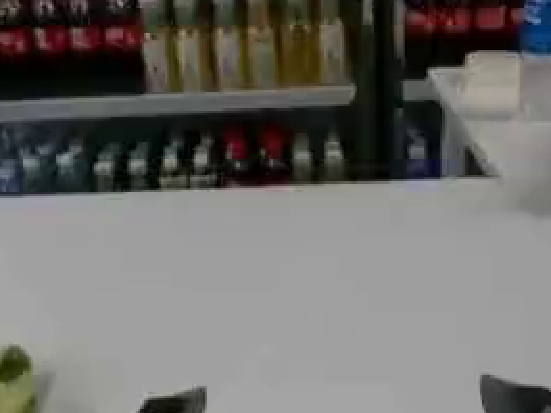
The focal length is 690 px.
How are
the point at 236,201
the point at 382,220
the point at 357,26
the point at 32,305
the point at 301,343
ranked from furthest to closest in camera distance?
the point at 357,26, the point at 236,201, the point at 382,220, the point at 32,305, the point at 301,343

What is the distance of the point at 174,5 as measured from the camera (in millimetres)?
1456

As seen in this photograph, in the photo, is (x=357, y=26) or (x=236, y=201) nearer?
(x=236, y=201)

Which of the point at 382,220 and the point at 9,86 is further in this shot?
the point at 9,86

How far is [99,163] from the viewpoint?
156.6 cm

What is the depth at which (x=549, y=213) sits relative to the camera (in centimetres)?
67.5

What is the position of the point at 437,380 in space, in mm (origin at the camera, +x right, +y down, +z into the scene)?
(107, 114, 441)

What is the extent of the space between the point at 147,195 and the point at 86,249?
0.135 metres

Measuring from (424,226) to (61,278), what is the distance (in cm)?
33.6

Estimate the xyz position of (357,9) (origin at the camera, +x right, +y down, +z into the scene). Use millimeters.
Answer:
(162, -378, 1353)

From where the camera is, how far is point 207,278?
0.596 m

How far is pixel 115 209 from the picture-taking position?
0.752 m

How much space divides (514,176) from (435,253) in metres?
0.225

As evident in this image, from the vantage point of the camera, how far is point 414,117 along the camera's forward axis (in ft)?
4.714

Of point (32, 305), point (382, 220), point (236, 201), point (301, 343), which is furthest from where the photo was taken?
point (236, 201)

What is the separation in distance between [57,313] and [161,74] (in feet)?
3.234

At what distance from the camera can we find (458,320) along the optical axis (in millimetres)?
507

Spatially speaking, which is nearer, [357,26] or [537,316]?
[537,316]

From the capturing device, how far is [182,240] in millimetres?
668

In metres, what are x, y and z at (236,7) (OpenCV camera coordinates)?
(-0.075, -0.402, 1.445)

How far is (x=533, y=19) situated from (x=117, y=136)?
107.8cm

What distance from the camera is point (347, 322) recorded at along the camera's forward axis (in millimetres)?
515

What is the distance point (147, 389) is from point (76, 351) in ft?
0.254
